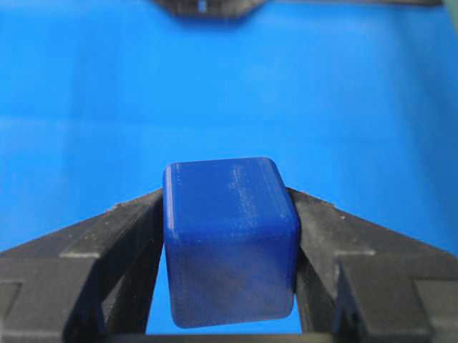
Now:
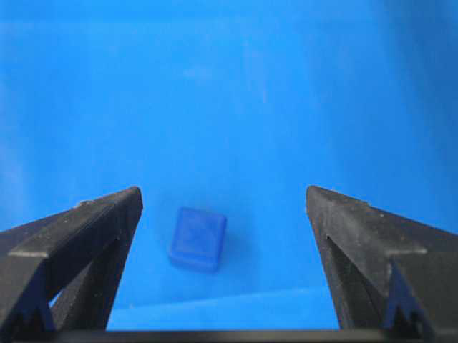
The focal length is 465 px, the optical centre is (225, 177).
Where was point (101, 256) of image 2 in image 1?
on the gripper
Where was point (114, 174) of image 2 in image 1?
hidden
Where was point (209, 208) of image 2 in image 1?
hidden
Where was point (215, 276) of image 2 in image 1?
out of view
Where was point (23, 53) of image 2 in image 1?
[72, 143]
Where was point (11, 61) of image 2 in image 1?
[60, 149]
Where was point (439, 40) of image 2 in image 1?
[448, 150]
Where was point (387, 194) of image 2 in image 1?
hidden
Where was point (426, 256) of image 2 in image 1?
on the gripper
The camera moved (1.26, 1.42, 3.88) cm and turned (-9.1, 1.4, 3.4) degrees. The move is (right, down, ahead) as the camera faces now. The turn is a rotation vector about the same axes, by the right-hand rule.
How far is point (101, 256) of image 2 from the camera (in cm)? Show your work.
Match in image 1: it moves with the camera, so can't triangulate
Depth: about 13.1 cm
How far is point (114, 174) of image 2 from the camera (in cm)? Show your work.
Match in image 1: hidden, so can't triangulate
Depth: about 41.7 cm
